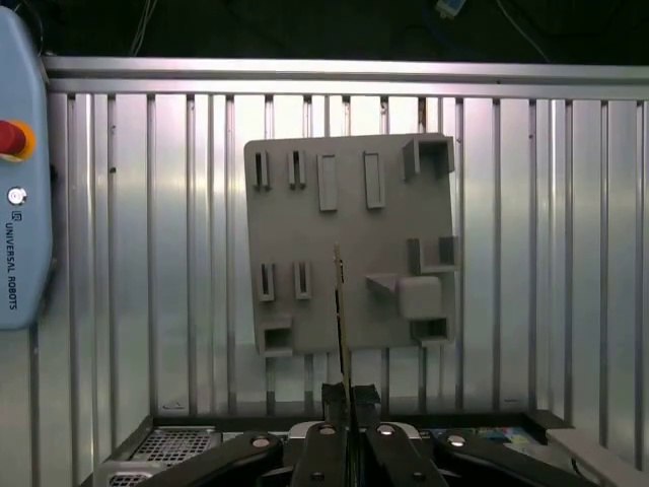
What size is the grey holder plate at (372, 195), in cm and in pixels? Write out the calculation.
Physical span ≈ 21.3 cm
Edge pixels: (347, 137), (360, 347)
Apparent span = √((360 - 347)² + (347 - 137)²) = 210 px
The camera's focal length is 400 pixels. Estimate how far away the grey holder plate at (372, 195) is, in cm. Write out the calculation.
Distance from the camera = focal length · physical span / apparent span = 400 · 21.3 / 210 = 40.6 cm
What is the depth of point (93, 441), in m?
0.40
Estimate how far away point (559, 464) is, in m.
0.35
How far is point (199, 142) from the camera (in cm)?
40.8
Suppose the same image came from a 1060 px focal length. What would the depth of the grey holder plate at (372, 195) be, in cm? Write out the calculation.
Distance from the camera = focal length · physical span / apparent span = 1060 · 21.3 / 210 = 107.5 cm
